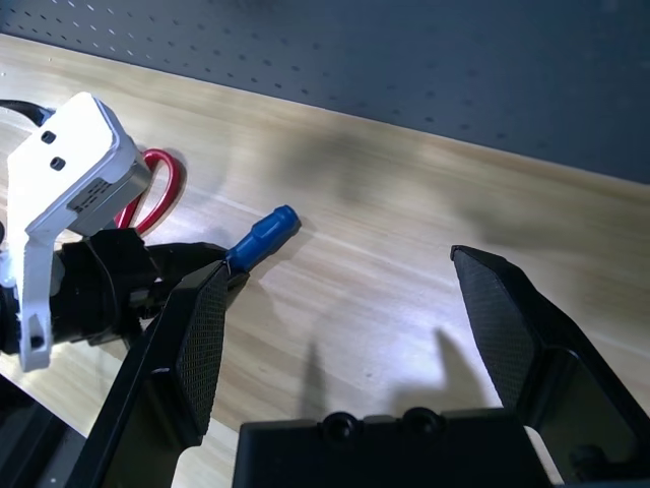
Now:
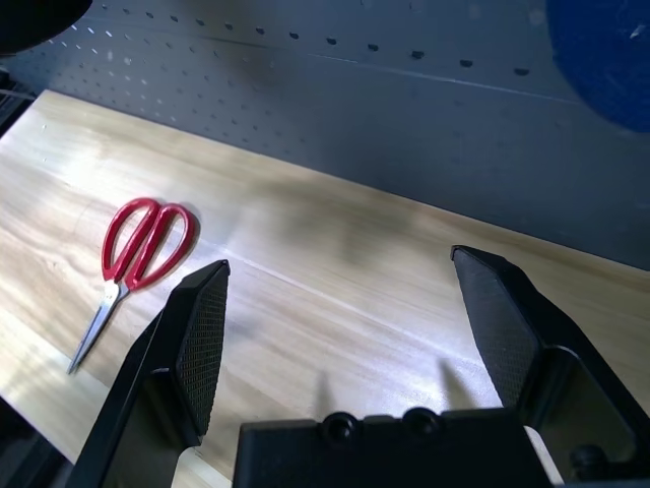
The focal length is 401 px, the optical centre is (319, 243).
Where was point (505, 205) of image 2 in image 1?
[522, 127]
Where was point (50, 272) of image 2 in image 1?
hidden
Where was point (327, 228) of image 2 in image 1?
[325, 166]
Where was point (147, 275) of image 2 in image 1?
[133, 226]
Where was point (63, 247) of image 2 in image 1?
hidden
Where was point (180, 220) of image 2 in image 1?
[163, 167]
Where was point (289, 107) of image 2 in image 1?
[279, 25]
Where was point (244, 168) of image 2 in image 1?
[230, 107]
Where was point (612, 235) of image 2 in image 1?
[642, 151]
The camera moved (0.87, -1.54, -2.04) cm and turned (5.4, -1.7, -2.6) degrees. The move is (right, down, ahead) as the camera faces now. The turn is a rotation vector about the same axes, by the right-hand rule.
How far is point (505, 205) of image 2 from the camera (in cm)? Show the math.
In image 1: (522, 127)
Lens distortion: small
Without the rotation = (522, 127) rotated by (-5.4, 1.7, 2.6) degrees = (537, 175)
Shift in x = 537 - 505 = 32 px
Pixels from centre = 537 - 319 = 218 px
Depth = (focal length × move right - pixels from centre × move ahead) / shift = (401 × 0.87 - 218 × (-2.04)) / 32 = (348.87 - (-444.72)) / 32 = 793.59 / 32 = 24.8 cm
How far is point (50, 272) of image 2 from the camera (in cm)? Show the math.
In image 1: hidden, so can't triangulate
Depth ≈ 35.4 cm
